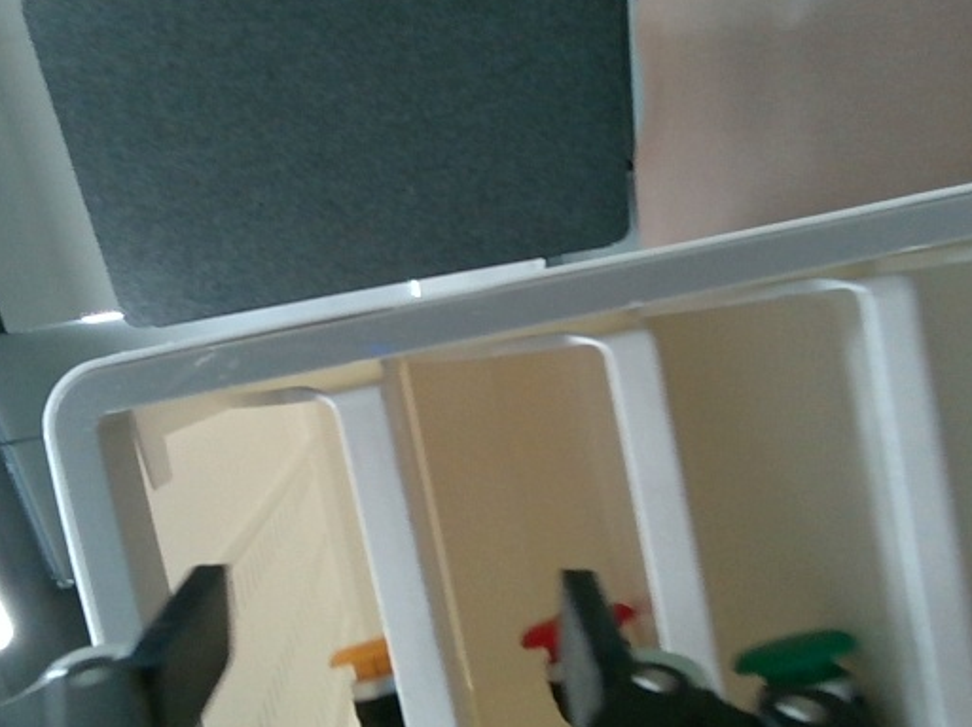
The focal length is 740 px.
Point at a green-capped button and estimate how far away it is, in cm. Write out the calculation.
Pixel: (800, 659)
Endpoints: (735, 665), (848, 654)
Size in the image = √((848 − 735)² + (665 − 654)²) = 114 px
True size ≈ 3.5 cm
Distance = focal length × true size ÷ size in the image = 740 × 3.5 ÷ 114 = 22.7 cm
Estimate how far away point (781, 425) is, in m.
0.217
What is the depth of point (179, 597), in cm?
13.9
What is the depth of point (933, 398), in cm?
18.9
